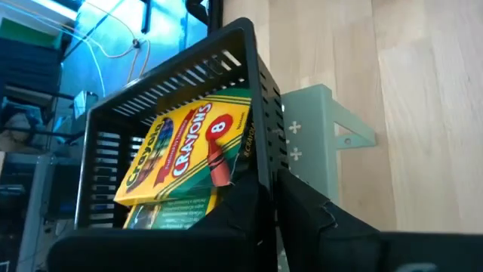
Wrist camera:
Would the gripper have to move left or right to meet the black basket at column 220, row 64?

Left.

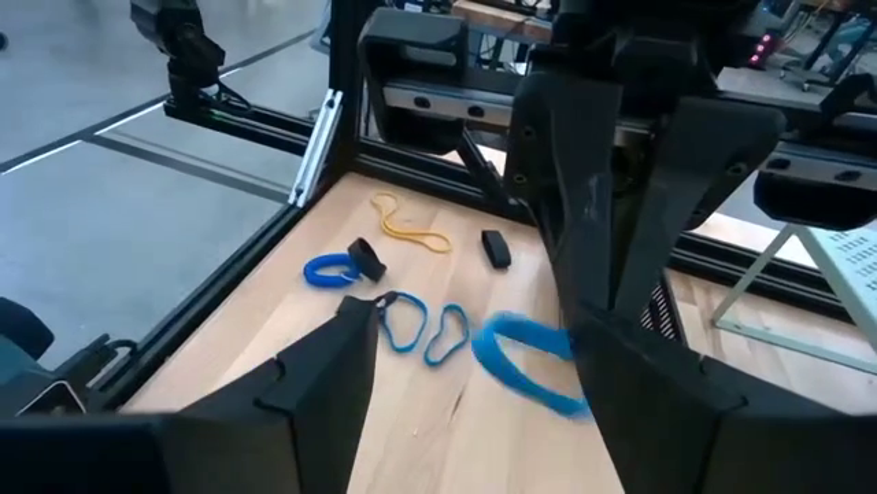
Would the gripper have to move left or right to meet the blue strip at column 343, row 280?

Left.

